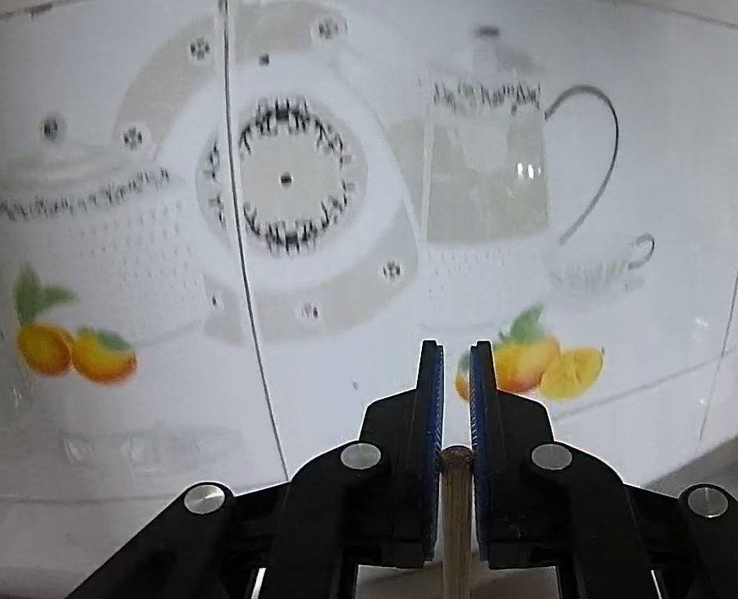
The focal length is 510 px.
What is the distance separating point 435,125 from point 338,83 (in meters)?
0.048

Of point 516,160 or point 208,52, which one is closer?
point 208,52

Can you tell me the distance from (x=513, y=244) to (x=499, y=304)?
3.3 cm

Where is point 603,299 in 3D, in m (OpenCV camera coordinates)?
(0.136, 0.002, 0.272)

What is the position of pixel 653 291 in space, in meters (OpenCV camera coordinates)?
(0.176, -0.001, 0.281)

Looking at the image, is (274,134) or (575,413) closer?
(274,134)

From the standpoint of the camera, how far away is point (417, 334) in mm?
251

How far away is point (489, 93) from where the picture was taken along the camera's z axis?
21.3 centimetres

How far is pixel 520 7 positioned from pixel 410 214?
0.112m

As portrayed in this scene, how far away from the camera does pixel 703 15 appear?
0.713 ft

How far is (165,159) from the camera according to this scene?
194 mm

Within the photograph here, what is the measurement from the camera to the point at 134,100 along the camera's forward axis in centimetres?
18.2

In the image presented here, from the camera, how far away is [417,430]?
0.304ft

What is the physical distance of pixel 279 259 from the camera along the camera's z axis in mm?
222

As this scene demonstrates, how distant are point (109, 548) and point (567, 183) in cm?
35.0

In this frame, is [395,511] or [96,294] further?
[96,294]

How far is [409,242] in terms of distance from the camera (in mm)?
232

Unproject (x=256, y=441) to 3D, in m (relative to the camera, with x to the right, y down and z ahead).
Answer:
(-0.060, 0.075, 0.254)

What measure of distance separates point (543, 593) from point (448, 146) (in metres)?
0.267

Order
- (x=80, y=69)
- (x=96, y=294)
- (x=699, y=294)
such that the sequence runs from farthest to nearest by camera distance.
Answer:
(x=699, y=294)
(x=96, y=294)
(x=80, y=69)

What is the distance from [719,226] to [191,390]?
33.5cm

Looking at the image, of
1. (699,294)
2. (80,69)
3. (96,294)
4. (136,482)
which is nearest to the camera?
(80,69)

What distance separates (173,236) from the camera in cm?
20.7
